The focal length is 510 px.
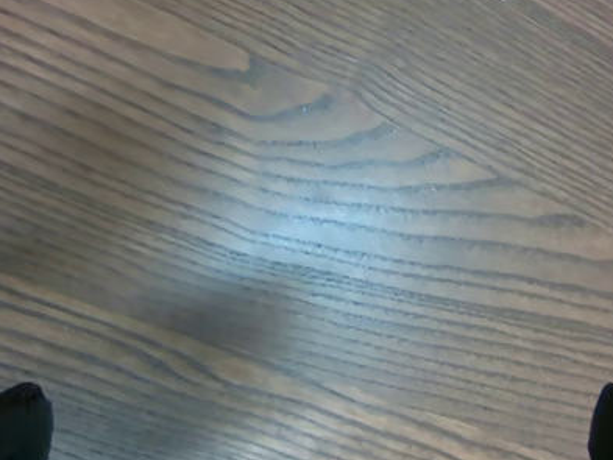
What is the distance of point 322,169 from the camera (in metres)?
0.230

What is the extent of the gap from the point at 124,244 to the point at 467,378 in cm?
17.0

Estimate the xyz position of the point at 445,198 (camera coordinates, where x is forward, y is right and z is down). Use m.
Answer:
(0.243, 0.067, -0.015)

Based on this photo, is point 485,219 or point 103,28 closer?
point 103,28

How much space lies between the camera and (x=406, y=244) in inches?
9.36

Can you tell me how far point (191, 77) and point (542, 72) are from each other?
17.5 cm

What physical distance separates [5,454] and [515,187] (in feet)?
0.775

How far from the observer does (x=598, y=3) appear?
0.265m

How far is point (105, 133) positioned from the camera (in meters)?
0.210

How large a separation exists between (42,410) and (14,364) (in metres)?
0.129

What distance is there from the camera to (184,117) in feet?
0.712

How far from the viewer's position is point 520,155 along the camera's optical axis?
252mm

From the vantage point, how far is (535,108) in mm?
255

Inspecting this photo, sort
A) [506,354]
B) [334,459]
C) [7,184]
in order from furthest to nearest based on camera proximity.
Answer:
1. [506,354]
2. [334,459]
3. [7,184]

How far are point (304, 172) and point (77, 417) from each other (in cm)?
13.9

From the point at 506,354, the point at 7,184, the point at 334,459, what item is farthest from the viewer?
the point at 506,354

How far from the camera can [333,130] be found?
231 mm

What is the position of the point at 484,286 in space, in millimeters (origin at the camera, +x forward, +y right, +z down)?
(246, 87, 28)

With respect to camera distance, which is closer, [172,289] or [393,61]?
[172,289]

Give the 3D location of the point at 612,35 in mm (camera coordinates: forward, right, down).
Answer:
(266, 163, -104)

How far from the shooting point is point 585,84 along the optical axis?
0.262 meters

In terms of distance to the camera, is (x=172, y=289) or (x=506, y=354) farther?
(x=506, y=354)

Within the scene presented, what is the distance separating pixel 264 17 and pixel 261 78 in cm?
2.7
